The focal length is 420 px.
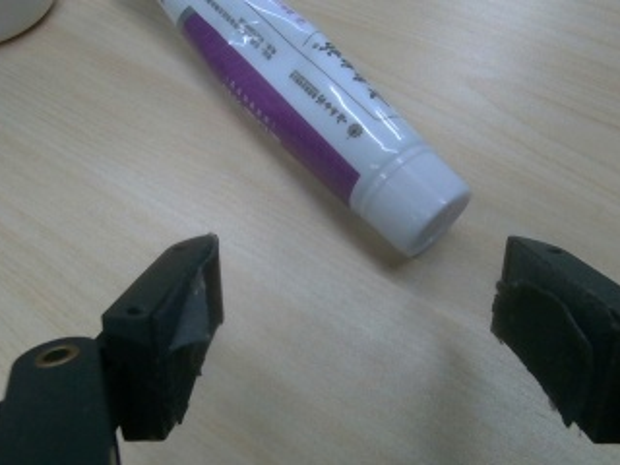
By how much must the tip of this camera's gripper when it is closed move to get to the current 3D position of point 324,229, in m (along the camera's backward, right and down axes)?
(-0.030, -0.007, -0.007)

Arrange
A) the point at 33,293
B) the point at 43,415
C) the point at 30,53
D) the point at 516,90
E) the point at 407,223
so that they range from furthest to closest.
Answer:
the point at 30,53 > the point at 516,90 > the point at 33,293 > the point at 407,223 > the point at 43,415

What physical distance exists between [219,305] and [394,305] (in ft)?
0.192

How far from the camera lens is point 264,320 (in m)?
0.129

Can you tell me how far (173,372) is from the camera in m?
0.069

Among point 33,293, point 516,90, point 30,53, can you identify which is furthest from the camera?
point 30,53

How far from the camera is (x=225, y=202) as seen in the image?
149 mm

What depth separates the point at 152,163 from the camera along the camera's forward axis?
0.518ft

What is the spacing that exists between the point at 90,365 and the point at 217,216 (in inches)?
3.48

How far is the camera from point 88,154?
0.162m

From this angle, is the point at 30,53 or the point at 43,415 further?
the point at 30,53

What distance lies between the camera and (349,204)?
0.128 metres

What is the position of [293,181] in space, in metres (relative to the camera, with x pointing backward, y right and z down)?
(-0.151, -0.006, -0.018)

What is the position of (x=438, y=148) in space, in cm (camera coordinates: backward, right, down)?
(-15.5, 4.8, -3.1)

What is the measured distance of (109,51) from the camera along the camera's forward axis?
0.188m

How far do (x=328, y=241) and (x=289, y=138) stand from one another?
0.036m

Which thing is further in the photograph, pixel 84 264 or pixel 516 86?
pixel 516 86

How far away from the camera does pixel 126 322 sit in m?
0.064

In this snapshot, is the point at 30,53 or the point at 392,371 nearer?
the point at 392,371

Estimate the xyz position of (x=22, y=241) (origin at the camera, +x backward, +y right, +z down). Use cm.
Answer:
(-14.5, -9.8, 0.3)

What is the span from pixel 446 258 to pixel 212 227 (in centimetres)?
7.9

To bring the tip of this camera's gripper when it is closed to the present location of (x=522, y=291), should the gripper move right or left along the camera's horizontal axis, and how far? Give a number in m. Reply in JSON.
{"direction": "right", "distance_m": 0.029}

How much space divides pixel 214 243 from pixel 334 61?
7.7 centimetres

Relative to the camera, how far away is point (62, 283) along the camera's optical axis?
13.7 centimetres

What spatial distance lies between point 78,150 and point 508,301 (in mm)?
157

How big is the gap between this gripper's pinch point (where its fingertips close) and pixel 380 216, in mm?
16

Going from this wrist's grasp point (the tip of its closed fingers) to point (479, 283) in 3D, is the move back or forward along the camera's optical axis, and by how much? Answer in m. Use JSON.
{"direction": "forward", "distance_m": 0.018}
